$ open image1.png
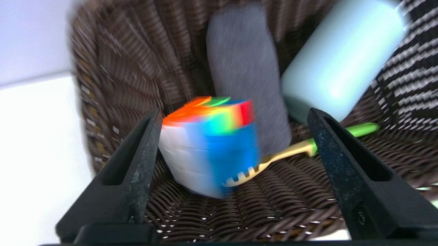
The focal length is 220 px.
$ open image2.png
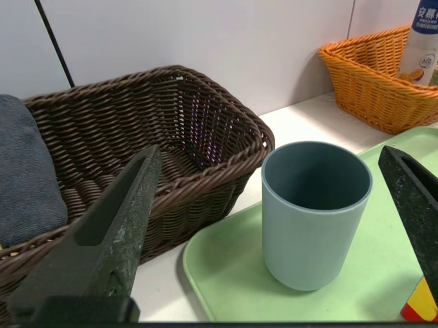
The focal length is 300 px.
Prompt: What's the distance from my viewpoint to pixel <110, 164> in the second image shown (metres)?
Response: around 0.356 m

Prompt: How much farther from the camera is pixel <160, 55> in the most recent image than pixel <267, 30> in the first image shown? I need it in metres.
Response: 0.144 m

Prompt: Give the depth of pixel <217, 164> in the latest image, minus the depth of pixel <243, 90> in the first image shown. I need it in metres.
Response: 0.138 m

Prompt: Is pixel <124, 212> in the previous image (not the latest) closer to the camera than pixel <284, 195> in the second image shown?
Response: yes

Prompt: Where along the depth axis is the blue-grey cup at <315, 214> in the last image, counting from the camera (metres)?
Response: around 0.164 m

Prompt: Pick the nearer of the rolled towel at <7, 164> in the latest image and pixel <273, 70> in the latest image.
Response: the rolled towel at <7, 164> in the latest image

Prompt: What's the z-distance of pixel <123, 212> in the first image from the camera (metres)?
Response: around 0.070 m

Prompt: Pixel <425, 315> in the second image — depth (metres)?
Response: around 0.189 m

